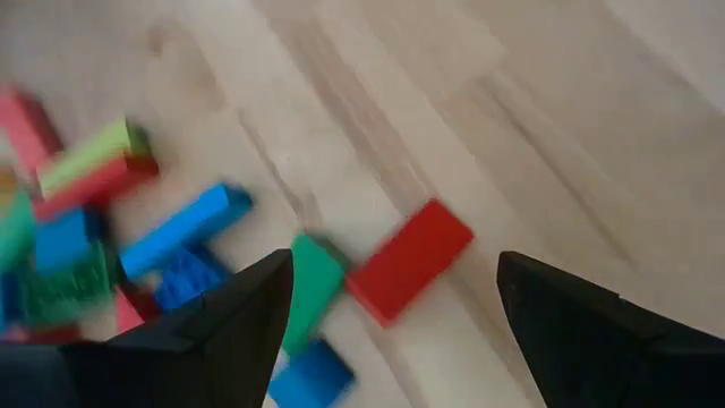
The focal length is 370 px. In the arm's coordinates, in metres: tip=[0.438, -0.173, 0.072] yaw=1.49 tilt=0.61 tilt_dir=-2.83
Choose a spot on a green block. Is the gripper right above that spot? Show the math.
Green block: at (310, 289)
Spot straight below the gripper: (423, 276)
Offset right in the picture ≈ -0.054 m
Offset up in the picture ≈ -0.006 m
Picture right, in the arm's axes = (cos(yaw), sin(yaw)) = (cos(1.49), sin(1.49)) = (0.081, 0.997)
Picture up, in the arm's axes = (-sin(yaw), cos(yaw)) = (-0.997, 0.081)
Move = offset right × picture right + offset up × picture up = -0.054 × (0.081, 0.997) + (-0.006) × (-0.997, 0.081) = (0.002, -0.054) m
New position = tip + move = (0.438, -0.173) + (0.002, -0.054) = (0.440, -0.227) m
Length of the move = √(0.002² + (-0.054)²) = 0.054 m
Lined up (within 0.02 m)? 0.054 ≥ 0.02, so no
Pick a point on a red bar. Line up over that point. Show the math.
Red bar: at (409, 260)
Spot straight below the gripper: (423, 276)
Offset right in the picture ≈ -0.006 m
Offset up in the picture ≈ 0.008 m
Picture right, in the arm's axes = (cos(yaw), sin(yaw)) = (cos(1.49), sin(1.49)) = (0.081, 0.997)
Picture up, in the arm's axes = (-sin(yaw), cos(yaw)) = (-0.997, 0.081)
Move = offset right × picture right + offset up × picture up = -0.006 × (0.081, 0.997) + 0.008 × (-0.997, 0.081) = (-0.008, -0.005) m
New position = tip + move = (0.438, -0.173) + (-0.008, -0.005) = (0.430, -0.178) m
Length of the move = √((-0.008)² + (-0.005)²) = 0.009 m
Lined up to begin with (within 0.02 m)? 0.009 < 0.02, so yes
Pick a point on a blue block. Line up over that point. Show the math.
Blue block: at (310, 376)
Spot straight below the gripper: (423, 276)
Offset right in the picture ≈ -0.054 m
Offset up in the picture ≈ -0.045 m
Picture right, in the arm's axes = (cos(yaw), sin(yaw)) = (cos(1.49), sin(1.49)) = (0.081, 0.997)
Picture up, in the arm's axes = (-sin(yaw), cos(yaw)) = (-0.997, 0.081)
Move = offset right × picture right + offset up × picture up = -0.054 × (0.081, 0.997) + (-0.045) × (-0.997, 0.081) = (0.040, -0.057) m
New position = tip + move = (0.438, -0.173) + (0.040, -0.057) = (0.478, -0.230) m
Length of the move = √(0.040² + (-0.057)²) = 0.070 m
Lined up to begin with (within 0.02 m)? 0.070 ≥ 0.02, so no
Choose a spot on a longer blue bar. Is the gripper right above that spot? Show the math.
Longer blue bar: at (185, 230)
Spot straight below the gripper: (423, 276)
Offset right in the picture ≈ -0.123 m
Offset up in the picture ≈ 0.024 m
Picture right, in the arm's axes = (cos(yaw), sin(yaw)) = (cos(1.49), sin(1.49)) = (0.081, 0.997)
Picture up, in the arm's axes = (-sin(yaw), cos(yaw)) = (-0.997, 0.081)
Move = offset right × picture right + offset up × picture up = -0.123 × (0.081, 0.997) + 0.024 × (-0.997, 0.081) = (-0.034, -0.121) m
New position = tip + move = (0.438, -0.173) + (-0.034, -0.121) = (0.404, -0.294) m
Length of the move = √((-0.034)² + (-0.121)²) = 0.126 m
Lined up (within 0.02 m)? 0.126 ≥ 0.02, so no
